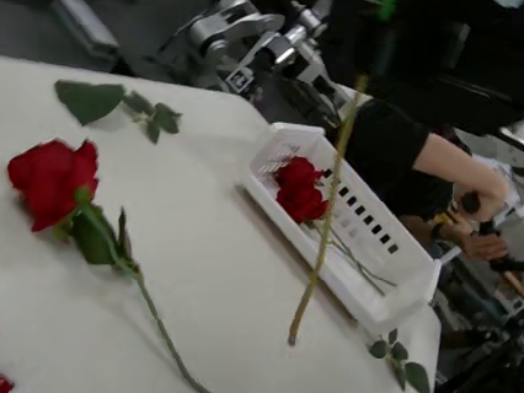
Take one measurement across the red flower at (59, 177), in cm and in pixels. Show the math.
Physical span ≈ 7.1 cm
Edge pixels: (23, 194), (96, 162)
Span in the image = √((96 - 23)² + (194 - 162)²) = 80 px
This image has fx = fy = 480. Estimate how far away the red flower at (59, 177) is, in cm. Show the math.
Distance = focal length × physical span / span in the image = 480 × 7.1 / 80 = 42.6 cm
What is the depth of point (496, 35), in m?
0.215
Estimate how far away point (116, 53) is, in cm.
267.6
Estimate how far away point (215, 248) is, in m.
0.621
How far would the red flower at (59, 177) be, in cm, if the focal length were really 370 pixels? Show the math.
Distance = focal length × physical span / span in the image = 370 × 7.1 / 80 = 32.8 cm
